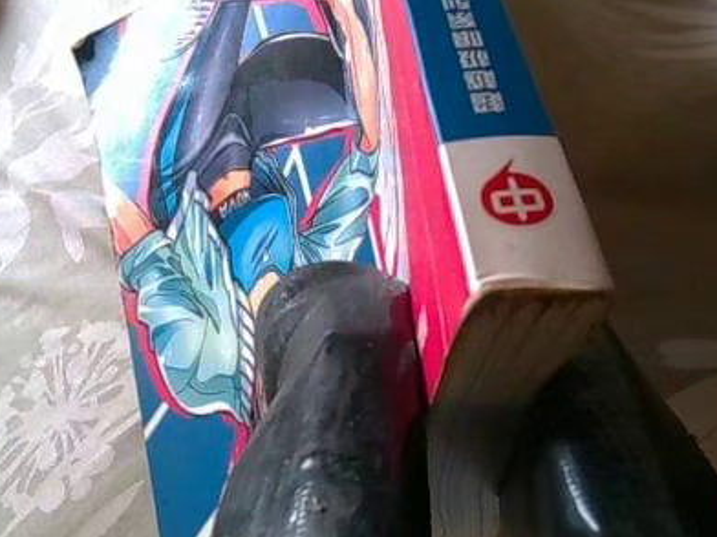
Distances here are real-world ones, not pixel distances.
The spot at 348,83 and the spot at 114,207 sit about 11.1 cm from each other.
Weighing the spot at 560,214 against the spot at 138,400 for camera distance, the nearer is the spot at 560,214.
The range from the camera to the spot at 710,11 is 14.6 cm.
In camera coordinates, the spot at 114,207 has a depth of 23.7 cm.
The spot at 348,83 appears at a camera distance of 15.6 cm.
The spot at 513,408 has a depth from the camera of 6.7 cm.
